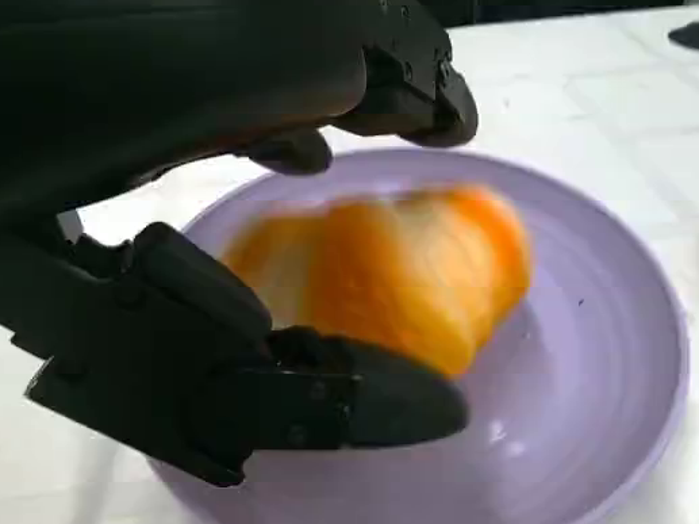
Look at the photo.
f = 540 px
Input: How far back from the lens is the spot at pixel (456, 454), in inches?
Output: 7.0 inches
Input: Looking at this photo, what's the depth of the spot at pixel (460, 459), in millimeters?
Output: 177 millimeters
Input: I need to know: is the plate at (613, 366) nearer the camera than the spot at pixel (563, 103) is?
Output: Yes
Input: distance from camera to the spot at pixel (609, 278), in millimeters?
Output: 214 millimeters
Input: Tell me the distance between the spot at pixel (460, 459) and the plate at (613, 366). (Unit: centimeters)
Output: 6.6 centimeters
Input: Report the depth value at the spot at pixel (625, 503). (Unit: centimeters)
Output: 16.4 centimeters
